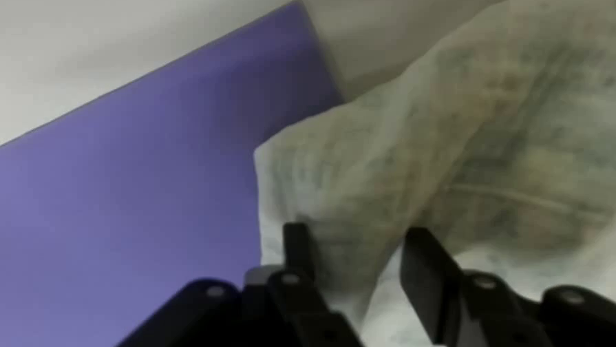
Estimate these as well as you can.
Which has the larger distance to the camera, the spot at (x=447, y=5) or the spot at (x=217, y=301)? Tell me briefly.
Looks like the spot at (x=447, y=5).
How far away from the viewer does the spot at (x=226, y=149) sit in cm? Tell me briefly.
Close to 18.4 centimetres.
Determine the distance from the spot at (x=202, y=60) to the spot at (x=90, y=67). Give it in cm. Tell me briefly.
Roughly 3.9 centimetres in a straight line.
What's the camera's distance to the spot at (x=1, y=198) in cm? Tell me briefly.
18.1 centimetres, roughly.
